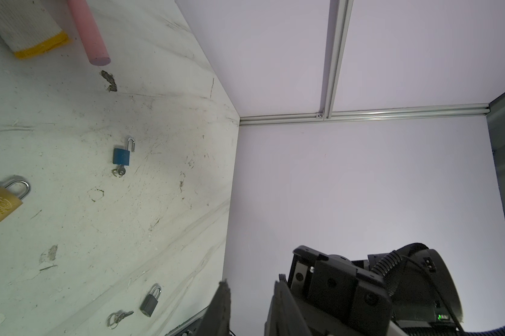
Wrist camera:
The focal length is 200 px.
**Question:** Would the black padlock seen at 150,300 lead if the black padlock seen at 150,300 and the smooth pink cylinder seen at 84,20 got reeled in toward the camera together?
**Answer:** No

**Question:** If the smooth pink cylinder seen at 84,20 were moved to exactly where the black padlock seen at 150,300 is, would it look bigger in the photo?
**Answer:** No

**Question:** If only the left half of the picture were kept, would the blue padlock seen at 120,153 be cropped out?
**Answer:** No

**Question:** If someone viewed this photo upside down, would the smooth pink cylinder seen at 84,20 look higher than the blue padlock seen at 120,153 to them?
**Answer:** No

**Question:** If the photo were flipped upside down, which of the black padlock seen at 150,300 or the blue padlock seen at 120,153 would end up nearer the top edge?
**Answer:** The black padlock

